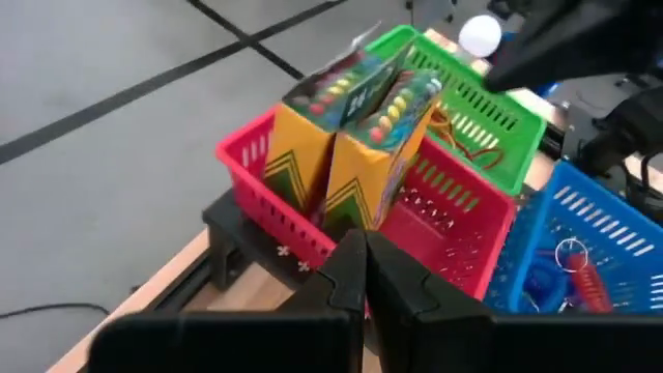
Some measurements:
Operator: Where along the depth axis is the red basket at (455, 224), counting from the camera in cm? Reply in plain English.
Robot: 24.1cm.
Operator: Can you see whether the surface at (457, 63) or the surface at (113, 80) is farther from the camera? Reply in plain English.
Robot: Probably the surface at (113, 80).
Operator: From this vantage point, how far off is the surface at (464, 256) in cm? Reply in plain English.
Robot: The surface at (464, 256) sits about 20.8cm away.
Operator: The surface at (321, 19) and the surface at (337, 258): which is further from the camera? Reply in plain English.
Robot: The surface at (321, 19) is further away.
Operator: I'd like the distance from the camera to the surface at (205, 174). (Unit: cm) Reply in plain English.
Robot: Roughly 134.2cm from the viewpoint.
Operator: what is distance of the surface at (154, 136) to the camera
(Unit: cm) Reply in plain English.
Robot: About 137.5cm from the camera.
